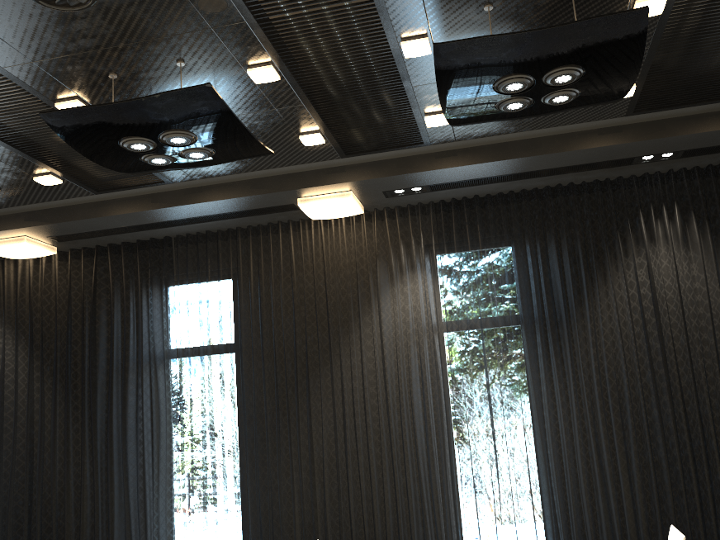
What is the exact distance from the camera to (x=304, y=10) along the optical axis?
394cm

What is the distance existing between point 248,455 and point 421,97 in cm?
359

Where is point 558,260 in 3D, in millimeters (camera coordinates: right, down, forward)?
(1736, -82, 6410)

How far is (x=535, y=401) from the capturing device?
6210 mm

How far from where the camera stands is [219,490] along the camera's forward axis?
667 cm

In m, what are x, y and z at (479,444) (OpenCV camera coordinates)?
(1.03, 1.51, 6.31)

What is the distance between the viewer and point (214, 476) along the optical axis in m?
6.66

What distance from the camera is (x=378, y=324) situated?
6772 millimetres

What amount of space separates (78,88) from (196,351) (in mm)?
3162

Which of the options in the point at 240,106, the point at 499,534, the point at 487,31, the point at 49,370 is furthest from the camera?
the point at 49,370

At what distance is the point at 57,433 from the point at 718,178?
6.53 meters

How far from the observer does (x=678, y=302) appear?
616 cm

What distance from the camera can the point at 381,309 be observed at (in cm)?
665

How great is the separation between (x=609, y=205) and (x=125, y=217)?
436 centimetres

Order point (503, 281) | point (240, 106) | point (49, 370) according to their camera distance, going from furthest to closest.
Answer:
point (49, 370)
point (503, 281)
point (240, 106)

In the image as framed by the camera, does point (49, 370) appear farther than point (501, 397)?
Yes

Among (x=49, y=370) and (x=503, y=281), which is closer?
(x=503, y=281)

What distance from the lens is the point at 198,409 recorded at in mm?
6999

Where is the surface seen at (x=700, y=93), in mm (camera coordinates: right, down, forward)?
(2486, -1286, 5377)

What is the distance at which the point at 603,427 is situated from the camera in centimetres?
605

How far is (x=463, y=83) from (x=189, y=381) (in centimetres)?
420

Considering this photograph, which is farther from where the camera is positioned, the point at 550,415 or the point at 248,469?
the point at 248,469

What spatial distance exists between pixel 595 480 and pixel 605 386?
2.60ft
